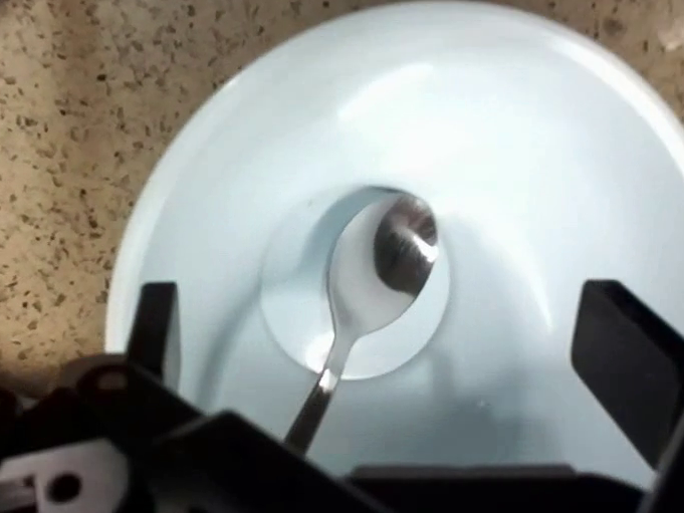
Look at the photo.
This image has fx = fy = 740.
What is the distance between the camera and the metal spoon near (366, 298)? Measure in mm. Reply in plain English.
The metal spoon near (366, 298) has a depth from the camera of 280 mm.
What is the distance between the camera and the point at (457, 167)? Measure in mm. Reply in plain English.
The point at (457, 167) has a depth from the camera of 263 mm.
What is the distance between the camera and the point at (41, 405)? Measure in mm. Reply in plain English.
The point at (41, 405) has a depth from the camera of 114 mm.
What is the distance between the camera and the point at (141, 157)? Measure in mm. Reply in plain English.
The point at (141, 157) has a depth from the camera of 260 mm.
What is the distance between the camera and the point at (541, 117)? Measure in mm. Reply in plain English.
The point at (541, 117) has a depth from the camera of 238 mm.
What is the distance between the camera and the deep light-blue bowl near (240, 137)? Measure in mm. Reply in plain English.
The deep light-blue bowl near (240, 137) has a depth from the camera of 203 mm.
